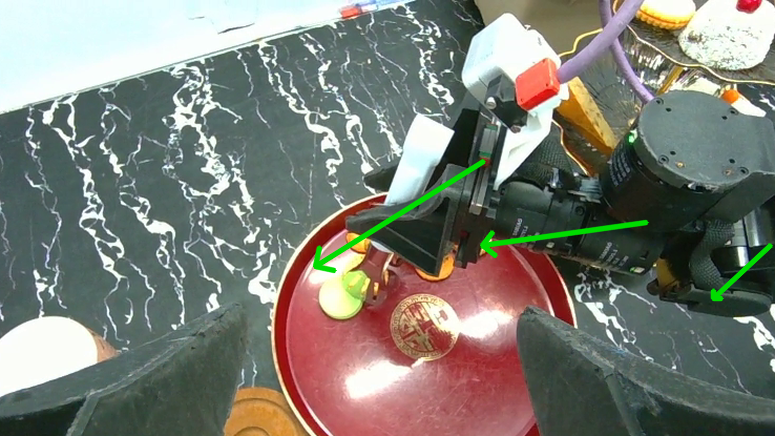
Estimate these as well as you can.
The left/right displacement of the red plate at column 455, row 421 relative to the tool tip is 67 millimeters to the right.
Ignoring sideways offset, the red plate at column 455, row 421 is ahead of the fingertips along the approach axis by 74 millimeters.
